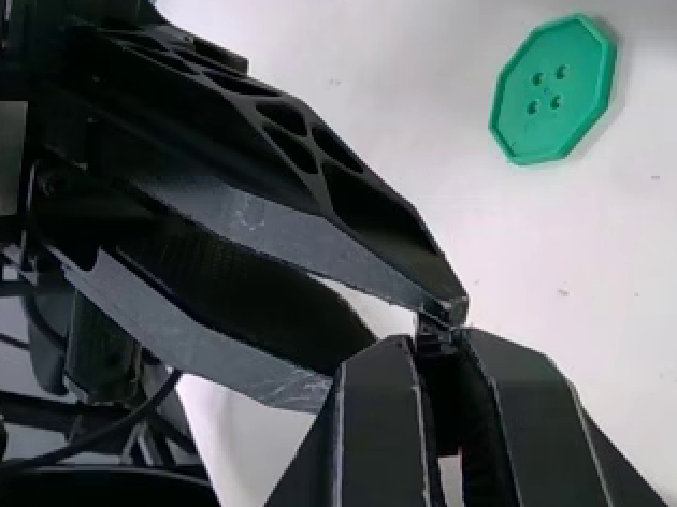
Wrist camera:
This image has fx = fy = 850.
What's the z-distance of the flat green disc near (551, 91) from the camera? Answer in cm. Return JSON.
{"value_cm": 25.6}

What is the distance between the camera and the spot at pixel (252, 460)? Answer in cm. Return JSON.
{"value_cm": 33.9}

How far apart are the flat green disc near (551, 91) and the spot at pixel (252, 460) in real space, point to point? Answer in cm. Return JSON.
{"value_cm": 18.7}

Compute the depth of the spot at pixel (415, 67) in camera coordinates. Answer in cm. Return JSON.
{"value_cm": 32.5}

